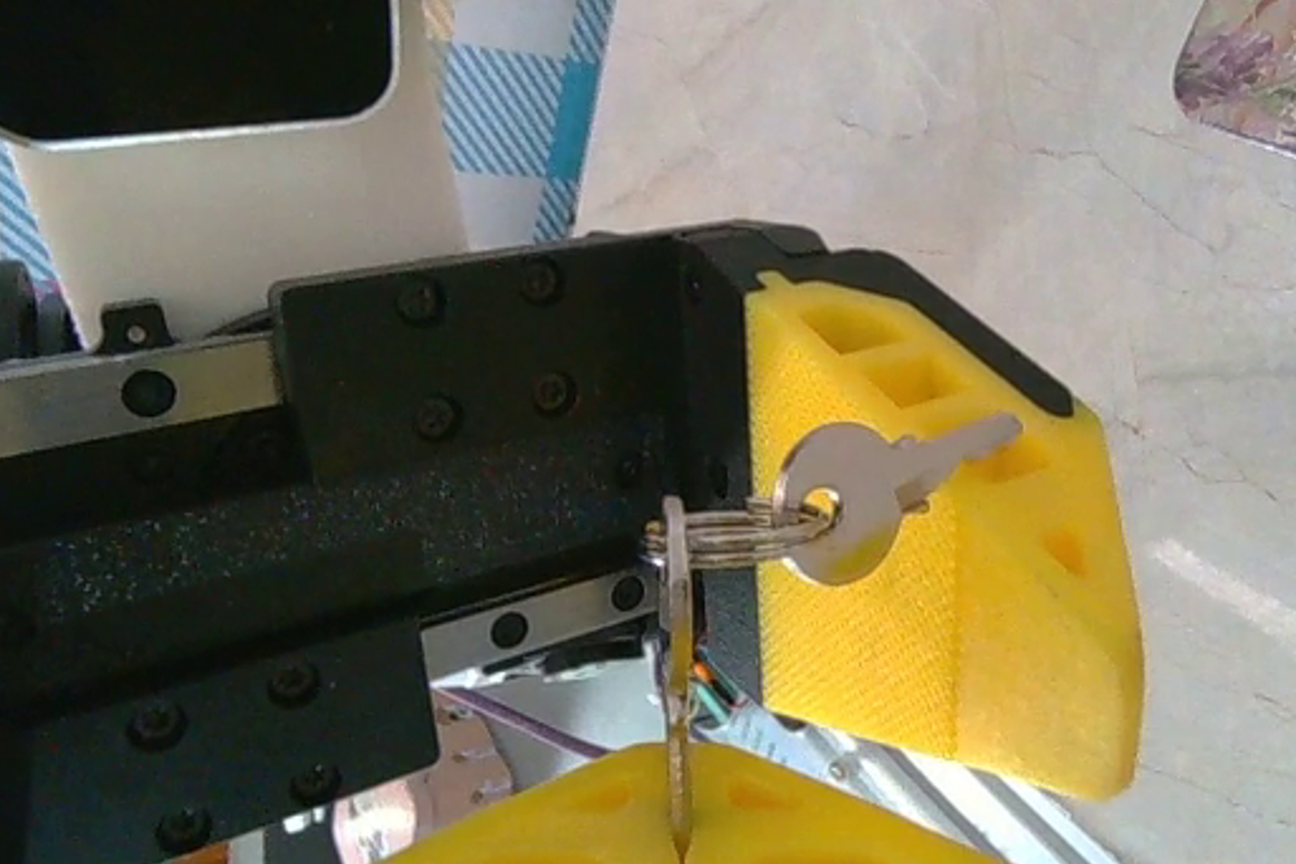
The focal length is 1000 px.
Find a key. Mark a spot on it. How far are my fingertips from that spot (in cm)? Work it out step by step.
Where the fingertips would meet: pixel (681, 797), depth ~ 9.3 cm
Key: pixel (882, 481), depth ~ 10.3 cm
Ahead = object depth - fingertip depth = 10.3 - 9.3 = 1.0 cm
Right of the fingertips ~ 2.1 cm
Down from the fingertips ~ -2.9 cm
Total distance = sqrt(ahead**2 + right**2 + down**2) = sqrt(1.0**2 + 2.1**2 + (-2.9)**2) = 3.7 cm
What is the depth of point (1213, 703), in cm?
33.9
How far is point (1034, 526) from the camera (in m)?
0.094
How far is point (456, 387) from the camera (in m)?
0.128
